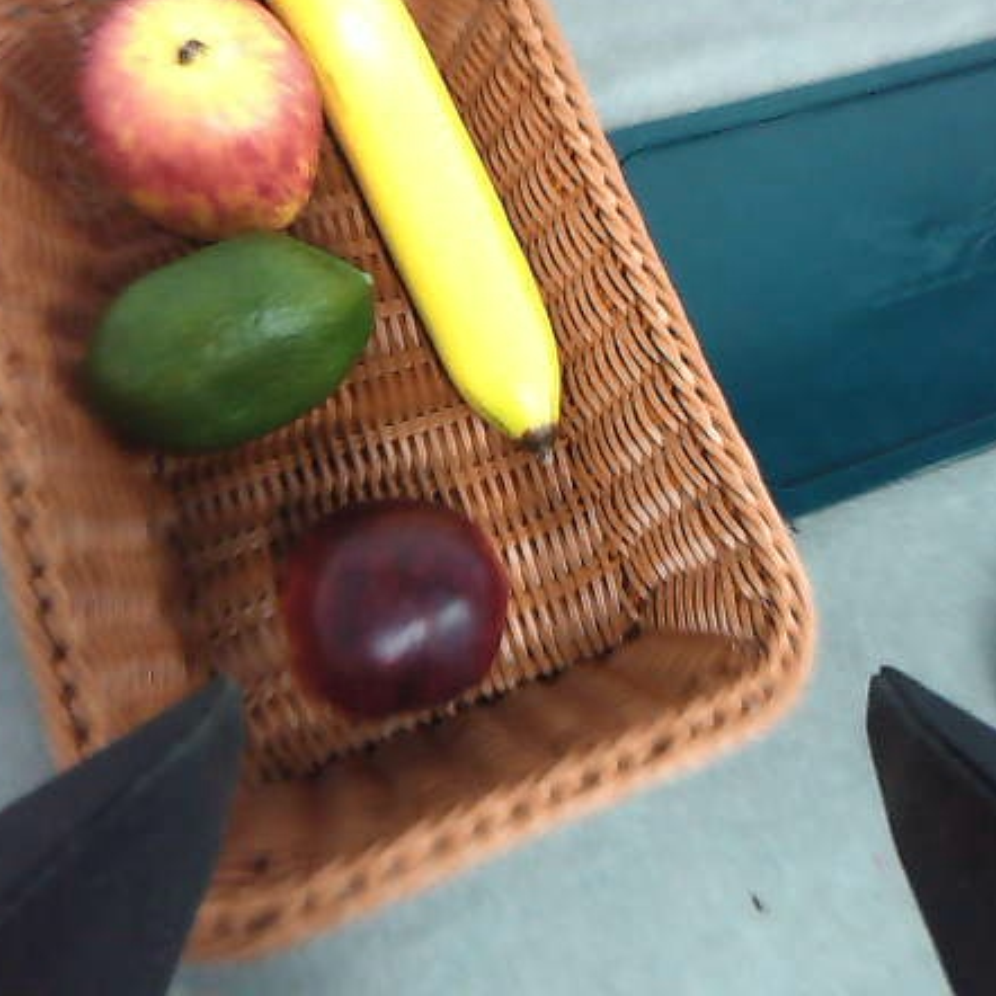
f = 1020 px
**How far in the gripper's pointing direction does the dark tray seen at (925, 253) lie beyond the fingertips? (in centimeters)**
Approx. 30.5 cm

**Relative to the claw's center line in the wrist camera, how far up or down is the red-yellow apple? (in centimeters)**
Up 6.3 cm

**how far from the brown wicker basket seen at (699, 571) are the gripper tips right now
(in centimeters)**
Approx. 19.0 cm

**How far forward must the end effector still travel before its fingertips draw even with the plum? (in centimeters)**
Approx. 12.6 cm

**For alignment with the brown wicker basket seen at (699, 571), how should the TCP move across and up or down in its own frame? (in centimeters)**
Right 4.1 cm, down 7.0 cm

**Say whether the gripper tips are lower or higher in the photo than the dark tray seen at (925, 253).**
Lower

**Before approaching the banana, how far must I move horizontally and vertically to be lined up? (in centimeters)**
Left 4.8 cm, up 5.1 cm

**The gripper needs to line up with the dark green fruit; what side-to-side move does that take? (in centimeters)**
Left 9.2 cm

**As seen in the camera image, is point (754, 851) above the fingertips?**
No

